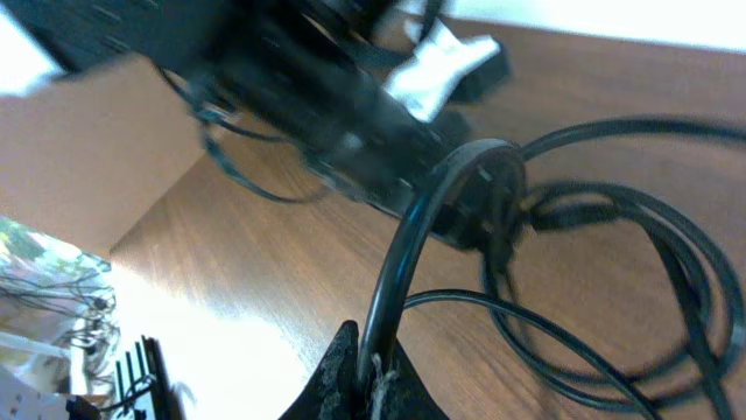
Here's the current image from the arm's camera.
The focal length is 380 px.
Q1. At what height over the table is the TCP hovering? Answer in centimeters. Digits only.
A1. 28.2

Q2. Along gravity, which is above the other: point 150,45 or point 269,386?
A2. point 150,45

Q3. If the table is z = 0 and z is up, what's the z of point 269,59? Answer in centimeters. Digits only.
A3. 30.9

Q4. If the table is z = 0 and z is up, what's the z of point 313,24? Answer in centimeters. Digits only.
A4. 30.2

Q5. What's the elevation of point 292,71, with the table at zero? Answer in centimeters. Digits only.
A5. 29.9

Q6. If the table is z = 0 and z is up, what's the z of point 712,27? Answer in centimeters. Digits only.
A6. 2.0

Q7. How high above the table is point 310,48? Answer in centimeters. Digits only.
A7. 29.9

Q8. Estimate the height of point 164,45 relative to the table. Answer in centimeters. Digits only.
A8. 33.9

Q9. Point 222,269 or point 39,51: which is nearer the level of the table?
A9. point 222,269

